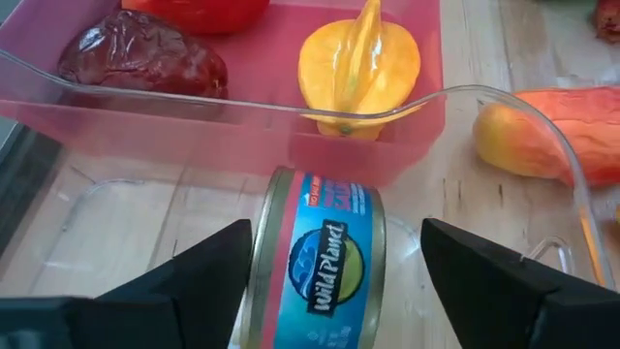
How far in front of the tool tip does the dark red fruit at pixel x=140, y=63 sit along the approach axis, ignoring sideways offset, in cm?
7.6 cm.
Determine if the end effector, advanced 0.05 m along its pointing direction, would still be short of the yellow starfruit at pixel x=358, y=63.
Yes.
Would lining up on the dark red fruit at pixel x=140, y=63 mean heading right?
No.
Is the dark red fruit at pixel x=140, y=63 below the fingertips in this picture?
No.
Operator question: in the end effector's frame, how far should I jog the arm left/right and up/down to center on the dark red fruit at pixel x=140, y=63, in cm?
Left 9.9 cm / up 5.6 cm.
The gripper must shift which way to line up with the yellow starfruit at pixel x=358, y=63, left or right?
Right.
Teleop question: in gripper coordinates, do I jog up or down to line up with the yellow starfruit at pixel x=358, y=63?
Up.
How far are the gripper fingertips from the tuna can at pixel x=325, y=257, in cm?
1.7 cm.
